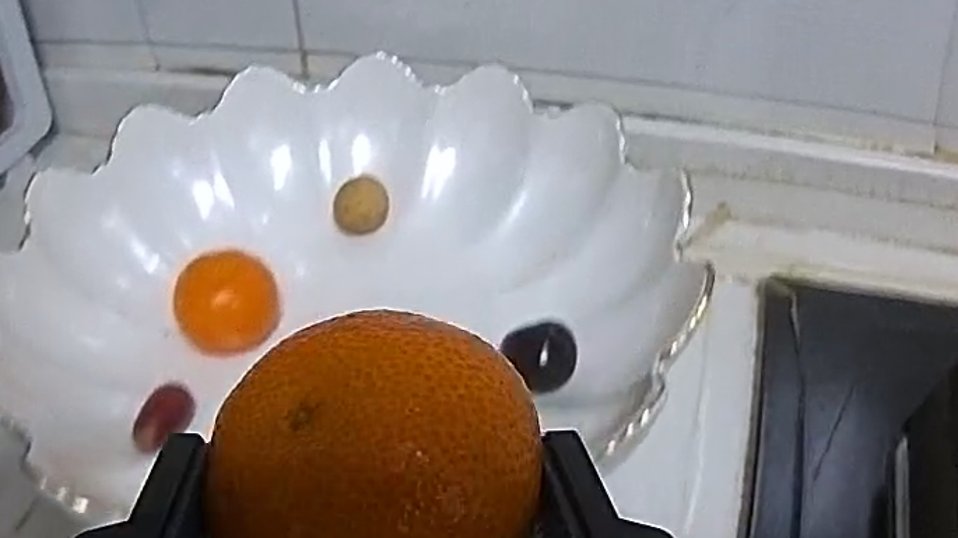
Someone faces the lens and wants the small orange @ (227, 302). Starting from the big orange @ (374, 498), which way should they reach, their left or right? right
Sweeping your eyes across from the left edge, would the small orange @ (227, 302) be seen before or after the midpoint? before
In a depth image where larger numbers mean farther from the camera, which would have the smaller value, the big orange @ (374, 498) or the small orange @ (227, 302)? the big orange
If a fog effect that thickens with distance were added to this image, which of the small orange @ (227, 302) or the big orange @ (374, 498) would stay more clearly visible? the big orange
